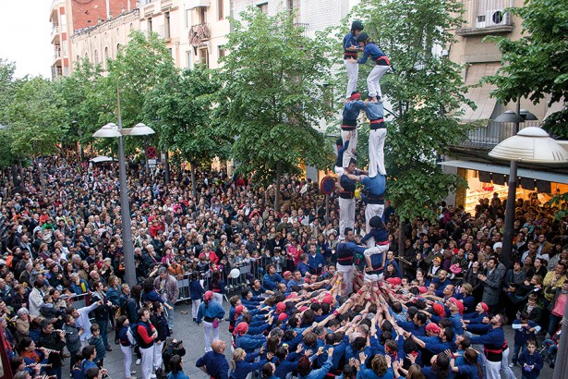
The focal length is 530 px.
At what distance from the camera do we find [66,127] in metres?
29.1

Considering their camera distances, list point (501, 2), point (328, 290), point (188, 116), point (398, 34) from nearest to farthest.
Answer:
point (328, 290)
point (398, 34)
point (501, 2)
point (188, 116)

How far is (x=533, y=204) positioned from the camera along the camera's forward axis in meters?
16.8

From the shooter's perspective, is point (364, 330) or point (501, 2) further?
point (501, 2)

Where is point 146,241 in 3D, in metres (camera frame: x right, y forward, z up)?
(-3.77, 14.55, -1.43)

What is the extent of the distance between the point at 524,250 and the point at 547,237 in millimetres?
676

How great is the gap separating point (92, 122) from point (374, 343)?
29649mm

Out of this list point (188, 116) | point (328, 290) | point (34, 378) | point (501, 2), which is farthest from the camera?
point (188, 116)

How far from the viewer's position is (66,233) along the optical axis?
17312 millimetres

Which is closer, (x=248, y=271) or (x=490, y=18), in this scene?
(x=248, y=271)

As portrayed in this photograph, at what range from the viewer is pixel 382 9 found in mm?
14797

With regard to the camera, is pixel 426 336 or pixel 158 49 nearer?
pixel 426 336

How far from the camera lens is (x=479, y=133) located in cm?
1858

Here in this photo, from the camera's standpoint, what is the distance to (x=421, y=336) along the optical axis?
30.7ft

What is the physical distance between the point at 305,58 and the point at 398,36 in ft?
16.2

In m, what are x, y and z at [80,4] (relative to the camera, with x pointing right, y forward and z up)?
(-22.72, 59.38, 20.71)

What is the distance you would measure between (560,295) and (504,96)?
4762mm

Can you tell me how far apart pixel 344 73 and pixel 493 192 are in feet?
23.2

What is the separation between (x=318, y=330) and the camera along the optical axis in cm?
988

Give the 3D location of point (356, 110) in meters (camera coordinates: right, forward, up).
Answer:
(1.49, 11.02, 1.64)

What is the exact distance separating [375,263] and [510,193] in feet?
14.5

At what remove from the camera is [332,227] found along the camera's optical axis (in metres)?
16.8

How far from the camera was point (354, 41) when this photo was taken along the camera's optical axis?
36.2ft
